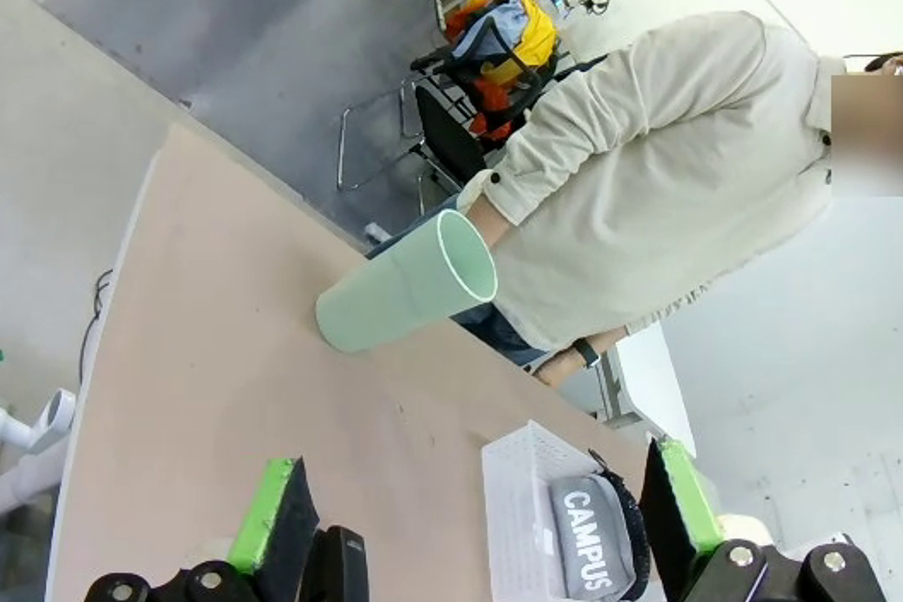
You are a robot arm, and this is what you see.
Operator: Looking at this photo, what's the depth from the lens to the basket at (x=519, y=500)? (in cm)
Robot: 65.0 centimetres
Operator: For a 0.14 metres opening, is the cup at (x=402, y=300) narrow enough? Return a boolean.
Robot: true
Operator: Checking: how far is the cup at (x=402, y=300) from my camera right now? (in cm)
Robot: 53.0 centimetres
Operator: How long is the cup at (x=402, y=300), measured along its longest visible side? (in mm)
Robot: 172 millimetres
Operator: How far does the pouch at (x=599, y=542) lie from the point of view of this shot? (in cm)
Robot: 77.6 centimetres
